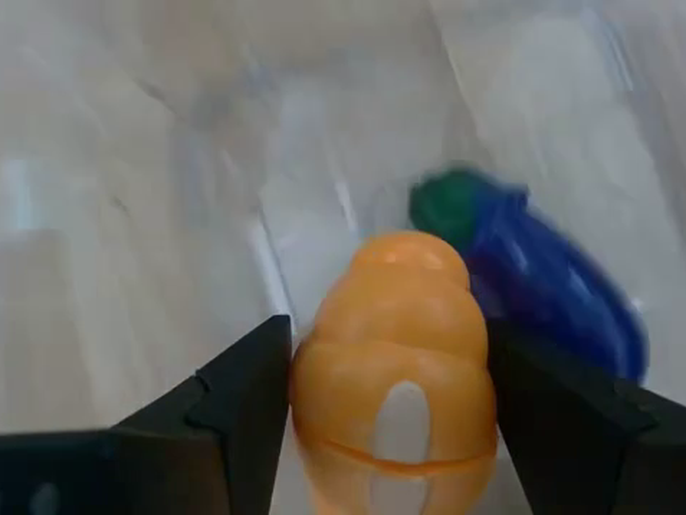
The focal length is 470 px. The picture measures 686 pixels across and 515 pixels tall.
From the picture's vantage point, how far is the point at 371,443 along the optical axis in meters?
0.08

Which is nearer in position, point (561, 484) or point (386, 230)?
point (561, 484)

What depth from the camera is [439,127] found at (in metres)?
0.14

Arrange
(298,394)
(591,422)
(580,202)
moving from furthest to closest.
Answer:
(580,202), (298,394), (591,422)

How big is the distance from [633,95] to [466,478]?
0.12 meters

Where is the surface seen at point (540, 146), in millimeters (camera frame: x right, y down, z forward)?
(58, -33, 137)

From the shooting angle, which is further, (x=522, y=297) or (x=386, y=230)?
(x=386, y=230)

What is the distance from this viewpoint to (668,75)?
0.13m

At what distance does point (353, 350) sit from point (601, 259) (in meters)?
0.09

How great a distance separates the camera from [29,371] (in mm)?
148

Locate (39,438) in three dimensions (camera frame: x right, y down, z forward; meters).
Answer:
(-0.024, 0.014, 0.037)

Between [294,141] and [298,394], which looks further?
[294,141]

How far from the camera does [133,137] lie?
0.15 m

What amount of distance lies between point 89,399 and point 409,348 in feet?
0.37

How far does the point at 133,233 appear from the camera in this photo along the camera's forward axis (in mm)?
148

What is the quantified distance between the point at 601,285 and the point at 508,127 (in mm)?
59

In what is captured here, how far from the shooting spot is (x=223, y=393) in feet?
0.23

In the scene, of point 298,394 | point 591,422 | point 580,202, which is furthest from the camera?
point 580,202

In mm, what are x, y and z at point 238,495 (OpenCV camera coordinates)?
(-16, 35, 69)

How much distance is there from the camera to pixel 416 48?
14.3cm

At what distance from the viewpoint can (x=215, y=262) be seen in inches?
5.69

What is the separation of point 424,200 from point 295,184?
44 mm

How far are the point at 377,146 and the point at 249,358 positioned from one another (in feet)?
0.27
